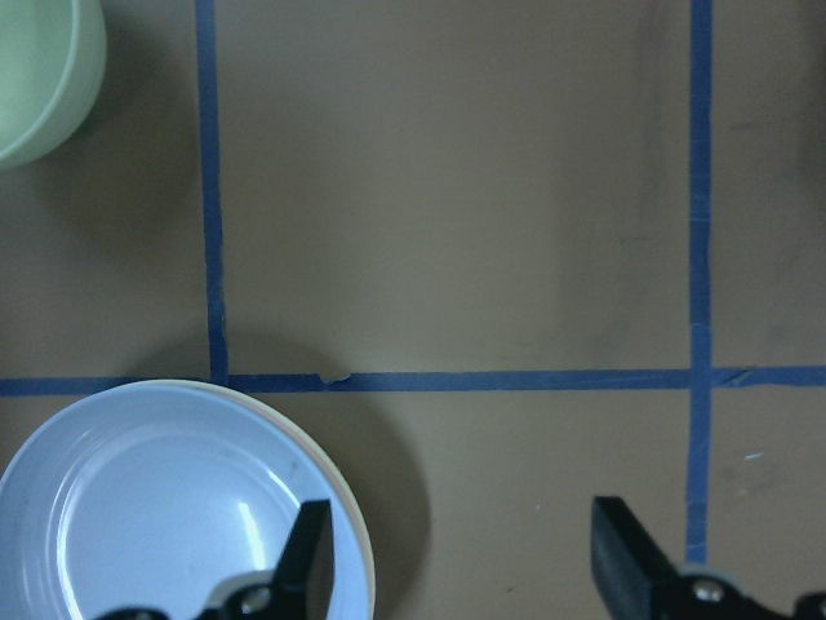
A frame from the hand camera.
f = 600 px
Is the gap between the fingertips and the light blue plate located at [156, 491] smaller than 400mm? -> yes
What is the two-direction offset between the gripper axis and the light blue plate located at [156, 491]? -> left: 149mm; down: 55mm
